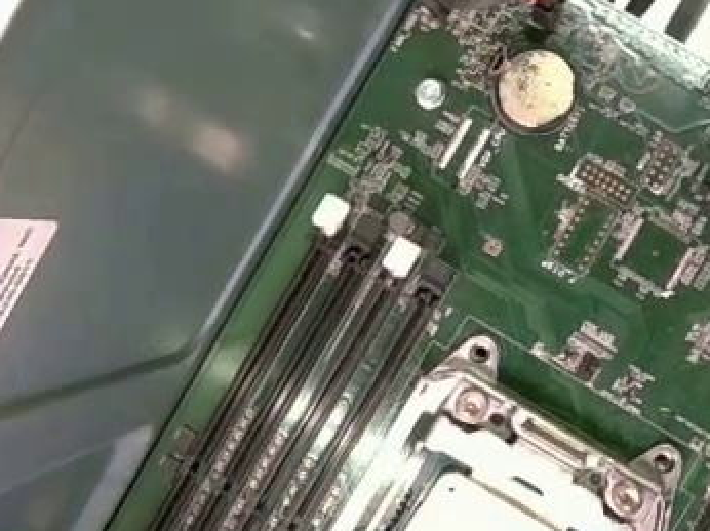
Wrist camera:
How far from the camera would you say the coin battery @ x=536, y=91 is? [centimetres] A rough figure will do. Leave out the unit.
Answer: 20
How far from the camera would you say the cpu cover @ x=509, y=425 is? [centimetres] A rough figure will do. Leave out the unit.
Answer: 21
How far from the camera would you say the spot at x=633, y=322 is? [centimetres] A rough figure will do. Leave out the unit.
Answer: 21
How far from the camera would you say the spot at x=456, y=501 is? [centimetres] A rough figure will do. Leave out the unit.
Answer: 21
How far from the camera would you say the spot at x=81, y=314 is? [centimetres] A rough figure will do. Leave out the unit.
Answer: 15
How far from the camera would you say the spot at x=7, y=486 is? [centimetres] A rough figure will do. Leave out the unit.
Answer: 16
